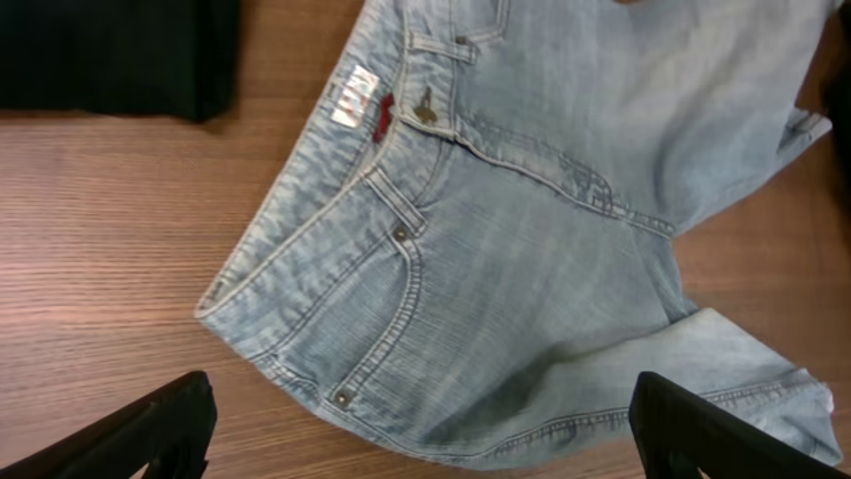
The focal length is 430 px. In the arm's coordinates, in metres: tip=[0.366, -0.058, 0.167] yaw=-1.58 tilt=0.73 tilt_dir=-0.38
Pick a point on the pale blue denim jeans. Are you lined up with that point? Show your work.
Pale blue denim jeans: pixel (444, 292)
Where the gripper would land, going straight down: (333, 355)
Gap right in the image: about 0.074 m
Gap up in the image: about 0.042 m
Image right, in the arm's axes = (cos(yaw), sin(yaw)) = (cos(-1.58), sin(-1.58)) = (-0.009, -1.000)
Image up, in the arm's axes = (-sin(yaw), cos(yaw)) = (1.000, -0.009)
Move = gap right * image right + gap up * image up = 0.074 * (-0.009, -1.000) + 0.042 * (1.000, -0.009) = (0.041, -0.074) m
New position = tip + move = (0.366, -0.058) + (0.041, -0.074) = (0.407, -0.132) m
Length of the move = sqrt(0.041^2 + (-0.074)^2) = 0.085 m
Lined up (within 0.02 m)? 0.085 >= 0.02, so no
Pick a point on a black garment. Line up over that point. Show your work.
Black garment: pixel (120, 57)
Where the gripper would land, going straight down: (333, 355)
Gap right in the image: about -0.119 m
Gap up in the image: about 0.148 m
Image right, in the arm's axes = (cos(yaw), sin(yaw)) = (cos(-1.58), sin(-1.58)) = (-0.009, -1.000)
Image up, in the arm's axes = (-sin(yaw), cos(yaw)) = (1.000, -0.009)
Move = gap right * image right + gap up * image up = -0.119 * (-0.009, -1.000) + 0.148 * (1.000, -0.009) = (0.149, 0.118) m
New position = tip + move = (0.366, -0.058) + (0.149, 0.118) = (0.515, 0.060) m
Length of the move = sqrt(0.149^2 + 0.118^2) = 0.190 m
Lined up before the move (within 0.02 m)? 0.190 >= 0.02, so no
